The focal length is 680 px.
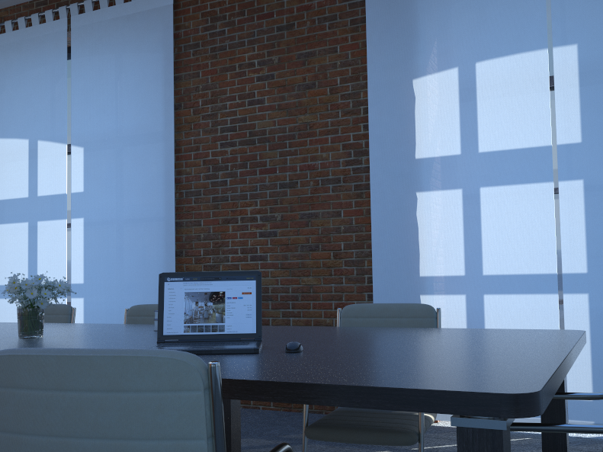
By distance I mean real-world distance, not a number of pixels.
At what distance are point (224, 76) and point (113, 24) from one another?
4.41 feet

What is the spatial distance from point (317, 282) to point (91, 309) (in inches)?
90.3

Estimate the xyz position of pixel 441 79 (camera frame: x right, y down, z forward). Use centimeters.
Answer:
(103, -107, 497)

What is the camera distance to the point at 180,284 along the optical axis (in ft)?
8.38

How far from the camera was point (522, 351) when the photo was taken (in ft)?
7.12

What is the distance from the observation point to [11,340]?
9.81 feet

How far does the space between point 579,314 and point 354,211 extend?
179 cm

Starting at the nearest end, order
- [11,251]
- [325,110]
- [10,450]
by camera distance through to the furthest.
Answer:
[10,450] → [325,110] → [11,251]

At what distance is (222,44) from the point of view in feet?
19.4

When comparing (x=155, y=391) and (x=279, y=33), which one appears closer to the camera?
(x=155, y=391)

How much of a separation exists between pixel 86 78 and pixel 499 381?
5.82 metres

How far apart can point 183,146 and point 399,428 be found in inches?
150

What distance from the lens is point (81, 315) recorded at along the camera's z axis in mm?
6327

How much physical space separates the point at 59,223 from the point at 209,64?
2147 millimetres

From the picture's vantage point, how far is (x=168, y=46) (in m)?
6.08

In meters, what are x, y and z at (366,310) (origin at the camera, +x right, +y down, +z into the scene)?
(0.34, 0.45, 3.58)

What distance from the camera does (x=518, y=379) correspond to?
1571 mm

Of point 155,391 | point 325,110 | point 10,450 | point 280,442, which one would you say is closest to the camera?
point 155,391

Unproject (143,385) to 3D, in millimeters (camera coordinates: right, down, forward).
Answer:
(-300, 303, 1275)

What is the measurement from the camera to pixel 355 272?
525 centimetres

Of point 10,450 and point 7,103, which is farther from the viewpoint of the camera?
point 7,103

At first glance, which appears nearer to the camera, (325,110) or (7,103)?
(325,110)

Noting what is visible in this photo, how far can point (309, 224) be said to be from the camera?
5445 mm
